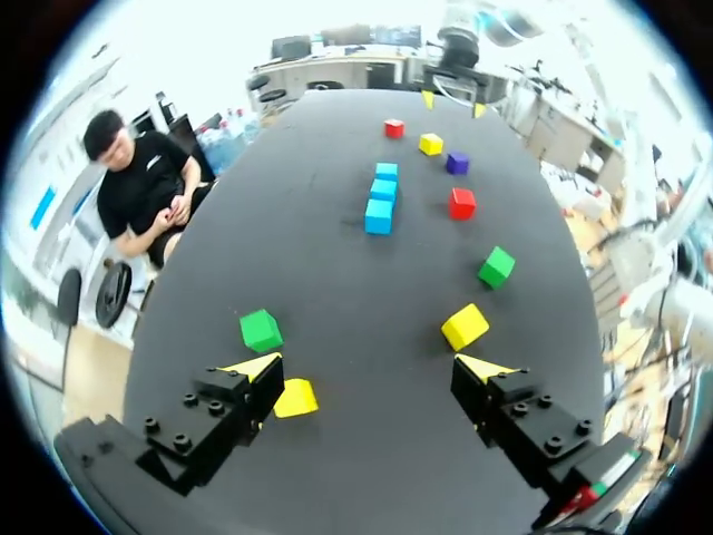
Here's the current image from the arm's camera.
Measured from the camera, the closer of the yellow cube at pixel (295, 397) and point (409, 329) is the yellow cube at pixel (295, 397).
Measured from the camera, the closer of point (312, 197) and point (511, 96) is point (312, 197).
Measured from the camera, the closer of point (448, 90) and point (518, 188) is point (518, 188).
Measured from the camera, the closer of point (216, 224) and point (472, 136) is point (216, 224).
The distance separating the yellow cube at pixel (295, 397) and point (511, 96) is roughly 298.7 cm.
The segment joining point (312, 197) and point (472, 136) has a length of 41.6 cm.
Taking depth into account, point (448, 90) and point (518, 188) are 253.7 cm apart.
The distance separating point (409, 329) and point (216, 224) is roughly 32.9 cm.
